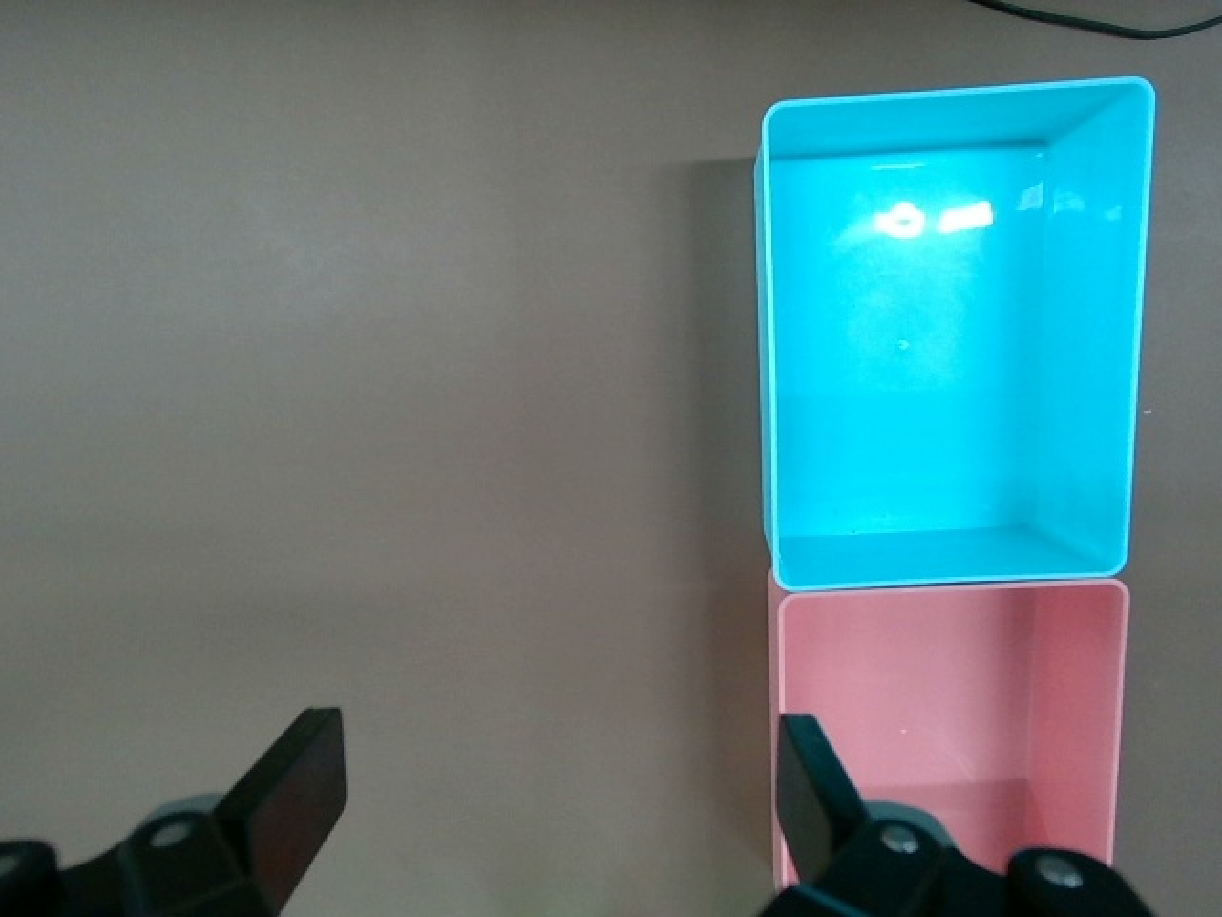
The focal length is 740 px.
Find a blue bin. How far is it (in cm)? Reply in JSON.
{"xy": [951, 237], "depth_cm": 56.5}
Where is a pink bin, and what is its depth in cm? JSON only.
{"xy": [965, 702], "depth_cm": 62.2}
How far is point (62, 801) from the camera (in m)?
0.672
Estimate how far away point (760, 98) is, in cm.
55.3
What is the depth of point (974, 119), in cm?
49.6
